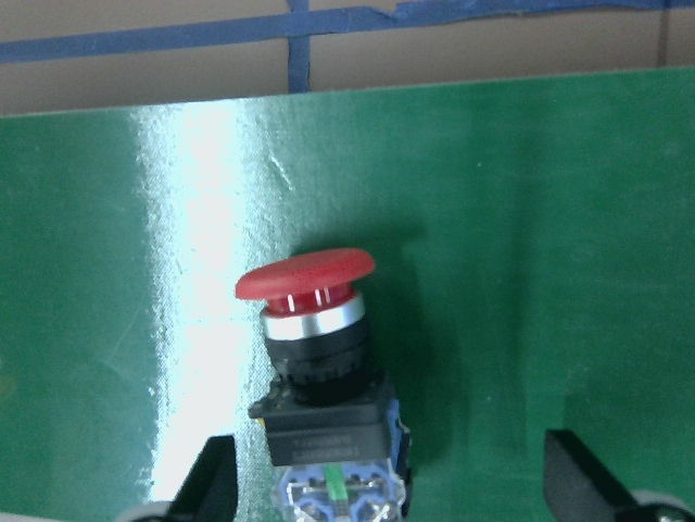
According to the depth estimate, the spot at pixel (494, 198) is 14 centimeters from the camera.
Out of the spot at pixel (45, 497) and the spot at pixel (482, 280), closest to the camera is the spot at pixel (482, 280).
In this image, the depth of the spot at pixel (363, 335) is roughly 14 centimeters.
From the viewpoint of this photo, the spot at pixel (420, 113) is 14 centimeters away.
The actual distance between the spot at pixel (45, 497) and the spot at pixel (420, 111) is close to 20 centimeters.
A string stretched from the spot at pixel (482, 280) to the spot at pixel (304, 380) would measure 6 centimeters.
